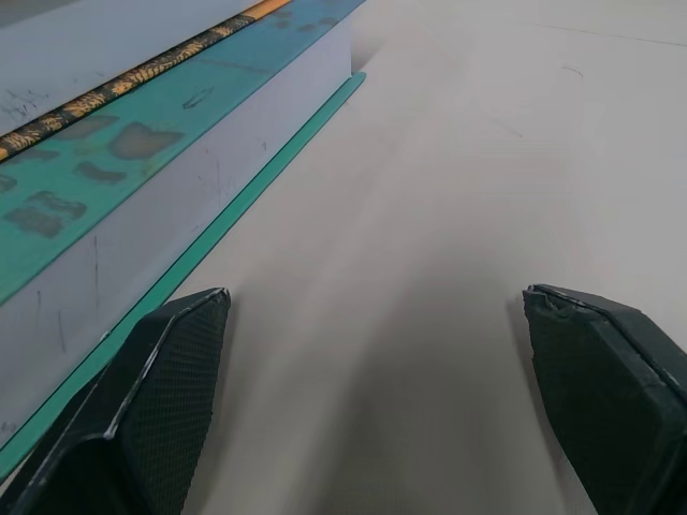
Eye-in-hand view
- Camera-to-pixel x=57, y=258 range?
A: 2 cm
B: 8 cm
C: 5 cm
D: 4 cm
- B
- Depth estimate for pixel x=192, y=74, please.
A: 22 cm
B: 6 cm
C: 3 cm
D: 12 cm
- D
- Pixel x=615, y=352 and pixel x=286, y=385: how much farther off is the second one?
A: 5 cm
B: 3 cm
- B
- What's the depth of pixel x=301, y=112 in this frame?
A: 7 cm
B: 58 cm
C: 29 cm
D: 15 cm
- D
- Estimate the distance from the camera to pixel x=178, y=128.
A: 2 cm
B: 1 cm
C: 10 cm
D: 5 cm
- C
- How far is pixel x=176, y=68 from me, looking through this camera?
A: 7 cm
B: 4 cm
C: 12 cm
- C
